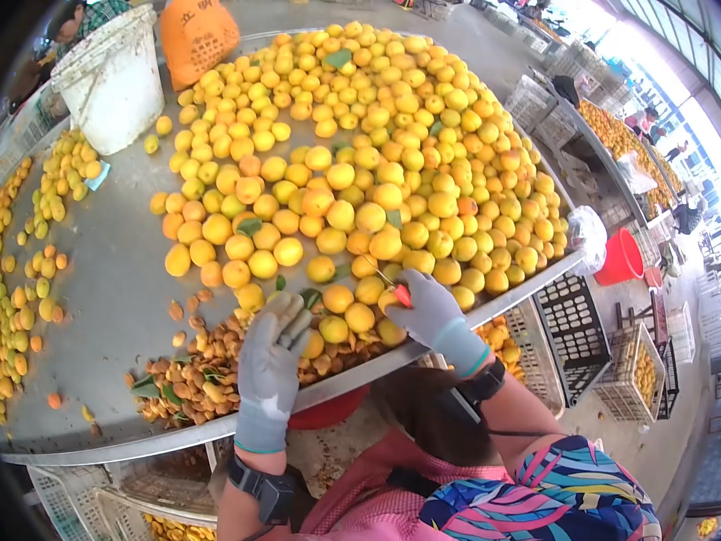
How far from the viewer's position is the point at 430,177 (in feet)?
1.700

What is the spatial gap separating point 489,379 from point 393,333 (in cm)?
15.1

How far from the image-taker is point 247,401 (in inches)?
9.84

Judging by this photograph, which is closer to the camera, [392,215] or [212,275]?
[212,275]

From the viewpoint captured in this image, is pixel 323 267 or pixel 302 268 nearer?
pixel 323 267

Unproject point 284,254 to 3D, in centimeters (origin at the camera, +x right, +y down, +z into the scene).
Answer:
(-11.4, -2.4, 40.8)

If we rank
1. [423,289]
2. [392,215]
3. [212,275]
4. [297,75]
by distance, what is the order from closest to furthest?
[423,289]
[212,275]
[392,215]
[297,75]

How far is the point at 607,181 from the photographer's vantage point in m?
1.583

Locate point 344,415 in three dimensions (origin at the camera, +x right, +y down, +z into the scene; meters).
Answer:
(-0.039, 0.307, 0.534)

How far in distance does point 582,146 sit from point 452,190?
2249 mm

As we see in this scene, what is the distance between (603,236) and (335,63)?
837 mm

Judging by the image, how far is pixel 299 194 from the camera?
17.01 inches

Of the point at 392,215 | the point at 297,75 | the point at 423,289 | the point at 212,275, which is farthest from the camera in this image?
the point at 297,75

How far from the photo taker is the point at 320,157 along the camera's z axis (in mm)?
464

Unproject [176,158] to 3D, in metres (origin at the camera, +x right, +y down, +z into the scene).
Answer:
(-0.380, -0.229, 0.442)

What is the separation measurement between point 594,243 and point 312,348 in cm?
73.2

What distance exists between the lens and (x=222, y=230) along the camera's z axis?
40.6 centimetres

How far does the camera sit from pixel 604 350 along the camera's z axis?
2.207 feet

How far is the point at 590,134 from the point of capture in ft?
3.105

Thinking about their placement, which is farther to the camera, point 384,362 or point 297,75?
point 297,75

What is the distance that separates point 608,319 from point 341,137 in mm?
1586

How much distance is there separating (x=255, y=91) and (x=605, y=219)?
85.32 inches

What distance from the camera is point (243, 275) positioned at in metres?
0.383
